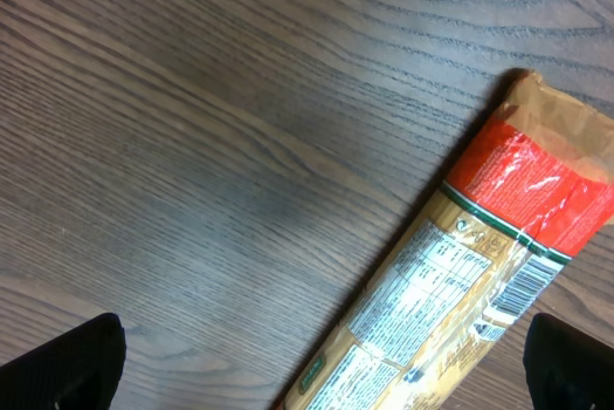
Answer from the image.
Which border of the image, right or left, is farther from the barcode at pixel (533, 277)? -> left
The barcode lands on which side, left or right, if the image is flipped top-to-bottom? -> right
If pixel rows were numbered from the bottom of the photo upward, which of the barcode or the packet at pixel (554, 173) would sit on a lower-numbered row? -> the barcode
